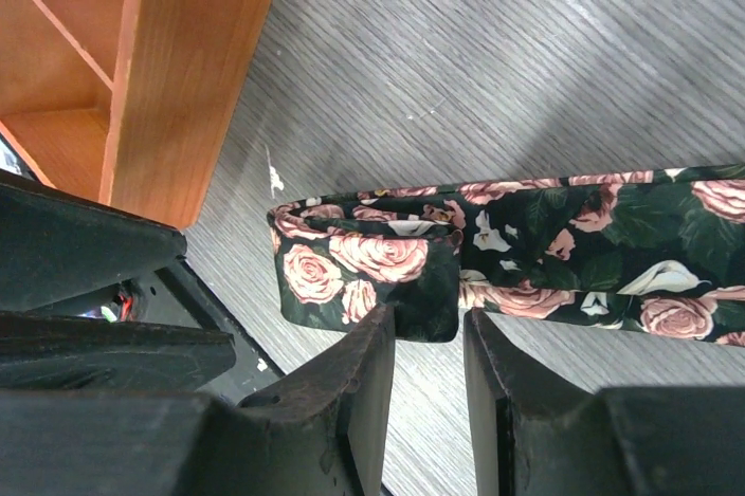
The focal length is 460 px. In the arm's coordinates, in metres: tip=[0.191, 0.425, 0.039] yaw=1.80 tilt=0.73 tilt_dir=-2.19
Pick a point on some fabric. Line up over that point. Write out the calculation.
Fabric: at (727, 254)
Spot straight below the gripper: (427, 315)
Offset right in the picture ≈ 0.079 m
Offset up in the picture ≈ 0.032 m
Picture right, in the arm's axes = (cos(yaw), sin(yaw)) = (cos(1.80), sin(1.80)) = (-0.227, 0.974)
Picture up, in the arm's axes = (-sin(yaw), cos(yaw)) = (-0.974, -0.227)
Move = offset right * picture right + offset up * picture up = 0.079 * (-0.227, 0.974) + 0.032 * (-0.974, -0.227) = (-0.049, 0.070) m
Target = tip + move = (0.191, 0.425) + (-0.049, 0.070) = (0.142, 0.495) m
Length of the move = sqrt((-0.049)^2 + 0.070^2) = 0.085 m
Lined up before moving (within 0.02 m)? 0.085 >= 0.02, so no
